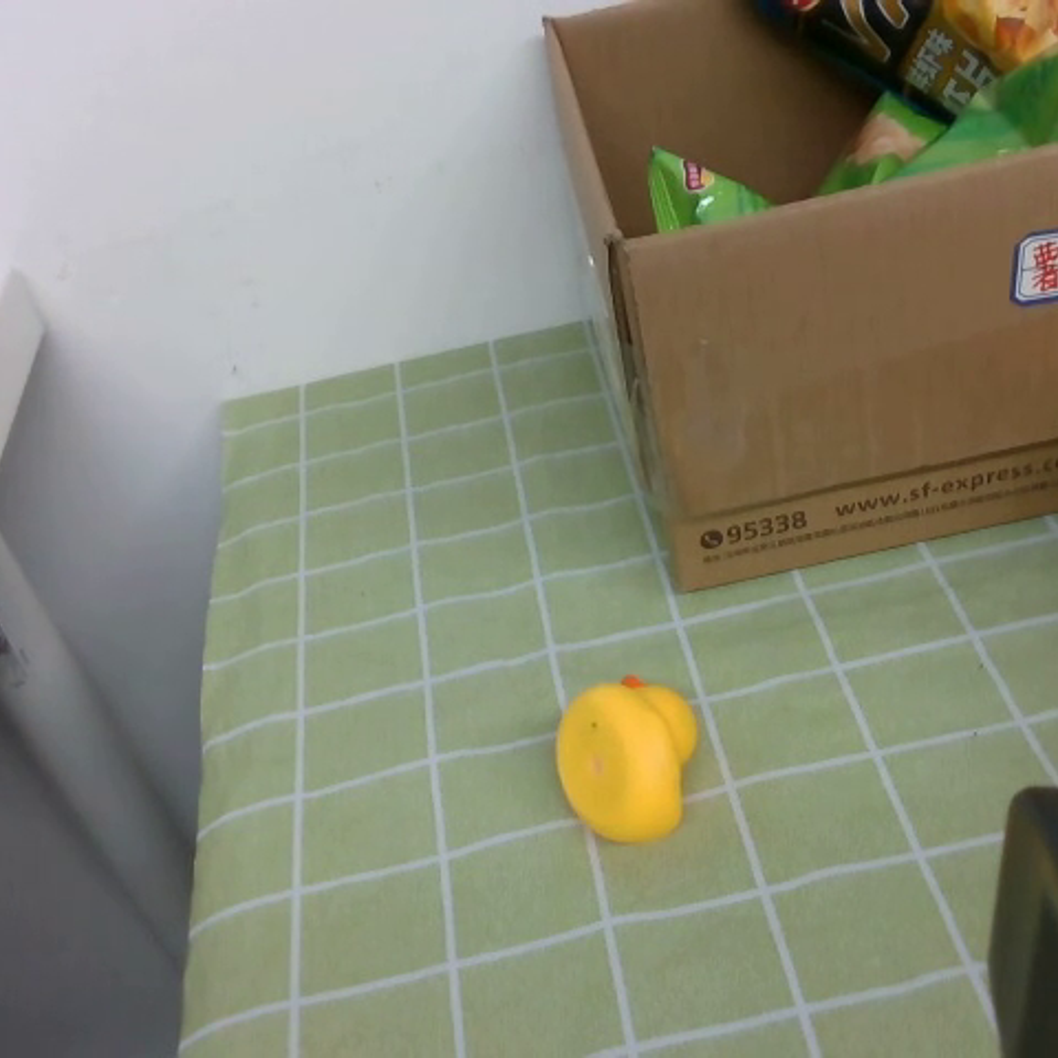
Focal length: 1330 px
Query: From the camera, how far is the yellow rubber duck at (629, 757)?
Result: Depth: 16.2 inches.
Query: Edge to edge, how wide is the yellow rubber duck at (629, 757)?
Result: Best guess: 1.7 inches.
